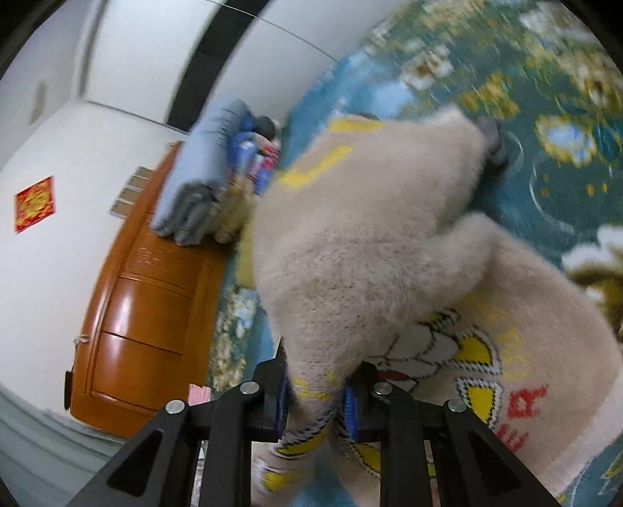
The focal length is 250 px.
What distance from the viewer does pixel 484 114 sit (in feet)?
0.80

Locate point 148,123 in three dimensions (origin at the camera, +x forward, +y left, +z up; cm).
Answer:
(147.3, 130.3, 109.0)

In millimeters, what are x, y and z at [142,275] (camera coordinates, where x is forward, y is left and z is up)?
(919, 761, -80)

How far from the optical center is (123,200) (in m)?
1.14

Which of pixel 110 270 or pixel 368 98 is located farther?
pixel 110 270

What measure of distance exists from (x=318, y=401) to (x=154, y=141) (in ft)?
6.65

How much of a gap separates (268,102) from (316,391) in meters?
1.82

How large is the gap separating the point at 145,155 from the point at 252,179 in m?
1.03

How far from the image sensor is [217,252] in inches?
46.73

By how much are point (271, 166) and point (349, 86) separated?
55.2 centimetres

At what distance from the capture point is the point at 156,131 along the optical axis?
4.899ft

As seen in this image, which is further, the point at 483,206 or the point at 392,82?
the point at 392,82

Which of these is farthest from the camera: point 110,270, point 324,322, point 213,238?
point 213,238

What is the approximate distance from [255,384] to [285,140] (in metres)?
1.27

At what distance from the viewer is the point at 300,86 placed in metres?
1.39

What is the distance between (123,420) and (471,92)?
1.39 m

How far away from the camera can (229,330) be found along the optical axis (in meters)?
0.82

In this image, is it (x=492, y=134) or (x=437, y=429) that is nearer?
(x=437, y=429)

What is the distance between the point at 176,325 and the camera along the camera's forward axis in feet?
3.01

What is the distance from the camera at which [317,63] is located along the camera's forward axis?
4.106ft

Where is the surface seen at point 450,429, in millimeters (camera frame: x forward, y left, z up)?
(48, -39, -48)

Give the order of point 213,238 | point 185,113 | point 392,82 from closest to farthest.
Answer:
point 392,82 → point 213,238 → point 185,113

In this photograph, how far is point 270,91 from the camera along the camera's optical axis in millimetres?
1419
